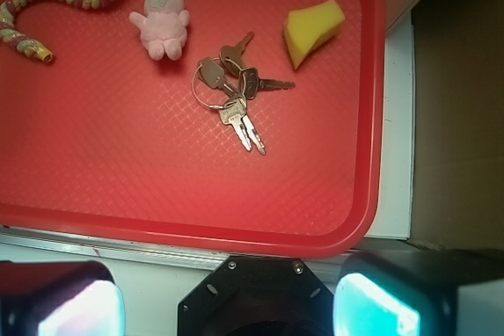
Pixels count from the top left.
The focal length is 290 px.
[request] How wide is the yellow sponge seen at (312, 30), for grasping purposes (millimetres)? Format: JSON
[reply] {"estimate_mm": 40}
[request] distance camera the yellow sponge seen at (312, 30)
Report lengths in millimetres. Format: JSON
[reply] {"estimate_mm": 256}
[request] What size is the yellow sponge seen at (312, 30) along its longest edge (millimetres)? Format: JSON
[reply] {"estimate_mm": 61}
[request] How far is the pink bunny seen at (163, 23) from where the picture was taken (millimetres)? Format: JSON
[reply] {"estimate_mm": 260}
